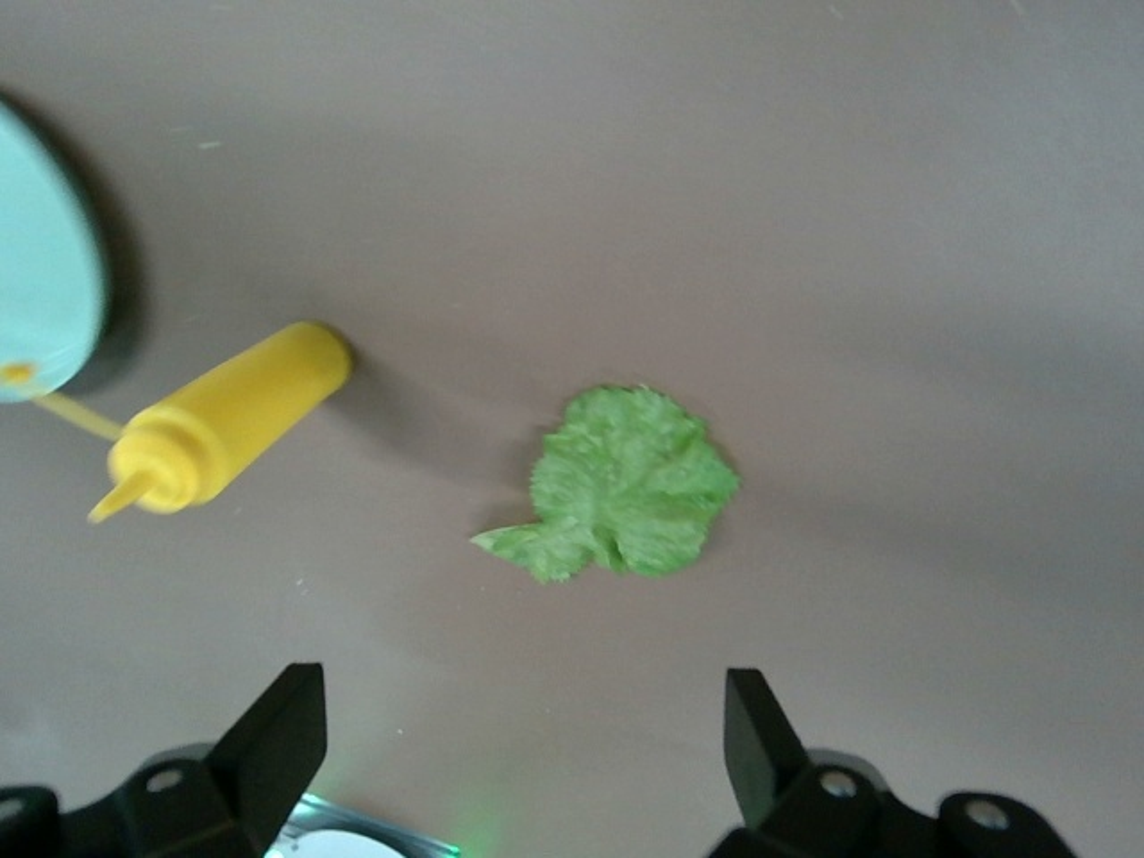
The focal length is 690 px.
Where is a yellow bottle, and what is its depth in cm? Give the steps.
Pixel: (181, 451)
Opposite edges: (189, 383), (241, 471)
Size in the image = √((241 − 189)² + (471 − 383)²) = 102 px
Real size ≈ 4.7 cm
Depth = focal length × real size / size in the image = 690 × 4.7 / 102 = 31.8 cm
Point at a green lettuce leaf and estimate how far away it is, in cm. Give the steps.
Pixel: (633, 483)
Opposite edges: (543, 450), (697, 557)
Size in the image = √((697 − 543)² + (557 − 450)²) = 188 px
Real size ≈ 11.0 cm
Depth = focal length × real size / size in the image = 690 × 11.0 / 188 = 40.4 cm
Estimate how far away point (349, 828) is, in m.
0.614
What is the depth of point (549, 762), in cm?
53.3
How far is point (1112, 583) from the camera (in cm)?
38.9
